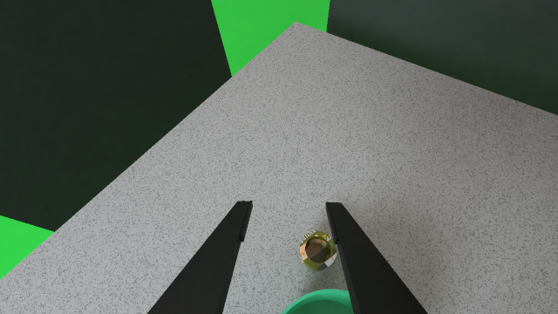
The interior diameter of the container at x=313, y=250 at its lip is 0.022 meters.
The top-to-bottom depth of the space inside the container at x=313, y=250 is 0.022 meters.
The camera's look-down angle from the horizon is 59 degrees.
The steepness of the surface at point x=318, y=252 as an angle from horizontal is 0 degrees.
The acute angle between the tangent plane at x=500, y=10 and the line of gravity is 0 degrees.
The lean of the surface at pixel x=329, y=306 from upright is 90 degrees.
